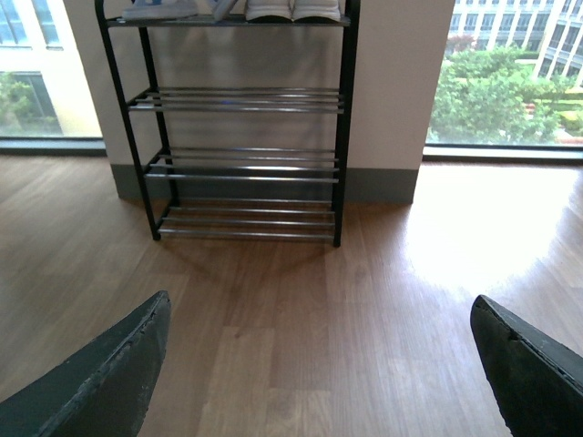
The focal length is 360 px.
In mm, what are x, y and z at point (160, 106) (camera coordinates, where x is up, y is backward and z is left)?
(285, -888, 322)

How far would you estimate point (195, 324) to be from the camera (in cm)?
74.3

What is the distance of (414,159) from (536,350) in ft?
3.531

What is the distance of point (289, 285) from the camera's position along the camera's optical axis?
84.1 centimetres

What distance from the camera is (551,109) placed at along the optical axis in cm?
136.8

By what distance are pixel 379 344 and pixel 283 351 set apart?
18.6 centimetres

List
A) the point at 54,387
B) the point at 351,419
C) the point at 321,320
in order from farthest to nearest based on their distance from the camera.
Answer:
the point at 321,320 > the point at 351,419 > the point at 54,387

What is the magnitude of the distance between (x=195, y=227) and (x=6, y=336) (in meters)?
0.482

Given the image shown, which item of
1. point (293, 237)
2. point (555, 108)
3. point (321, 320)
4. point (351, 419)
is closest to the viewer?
point (351, 419)

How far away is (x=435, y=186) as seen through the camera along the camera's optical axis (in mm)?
1270

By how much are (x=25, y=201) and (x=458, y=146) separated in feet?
5.220

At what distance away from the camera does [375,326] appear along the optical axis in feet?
2.428

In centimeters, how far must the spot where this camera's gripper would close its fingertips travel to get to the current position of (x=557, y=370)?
5.4

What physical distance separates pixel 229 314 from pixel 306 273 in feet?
0.697

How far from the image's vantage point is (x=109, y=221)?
106.5 centimetres

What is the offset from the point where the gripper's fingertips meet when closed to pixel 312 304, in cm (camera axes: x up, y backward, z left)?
(-15.6, -69.1, -3.8)

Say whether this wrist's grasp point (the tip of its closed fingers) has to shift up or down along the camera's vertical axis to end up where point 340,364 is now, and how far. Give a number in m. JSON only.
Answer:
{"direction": "down", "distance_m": 0.239}

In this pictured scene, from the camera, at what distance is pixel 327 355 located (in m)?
0.683

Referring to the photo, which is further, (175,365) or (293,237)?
(293,237)

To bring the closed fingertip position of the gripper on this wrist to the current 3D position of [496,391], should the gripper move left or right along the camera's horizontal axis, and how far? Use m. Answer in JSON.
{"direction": "right", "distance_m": 0.042}

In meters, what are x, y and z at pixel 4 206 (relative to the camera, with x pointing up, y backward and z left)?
(0.052, -1.130, 0.905)

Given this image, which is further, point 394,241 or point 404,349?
point 394,241

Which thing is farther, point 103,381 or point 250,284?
point 250,284

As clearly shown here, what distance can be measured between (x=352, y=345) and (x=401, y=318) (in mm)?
129

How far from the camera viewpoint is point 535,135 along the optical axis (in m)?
1.416

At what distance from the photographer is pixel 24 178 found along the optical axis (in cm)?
129.6

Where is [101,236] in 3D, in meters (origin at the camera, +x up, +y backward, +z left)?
(-0.037, -1.001, 0.528)
